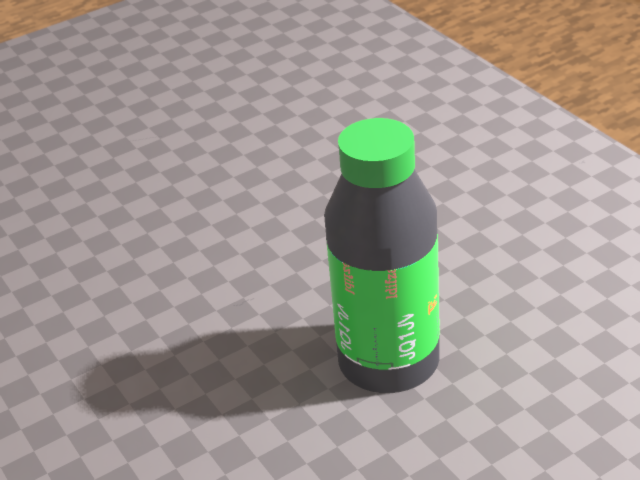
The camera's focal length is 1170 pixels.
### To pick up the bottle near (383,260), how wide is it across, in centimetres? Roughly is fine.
Approximately 5 cm.

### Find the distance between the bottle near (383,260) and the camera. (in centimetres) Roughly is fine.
Approximately 47 cm.

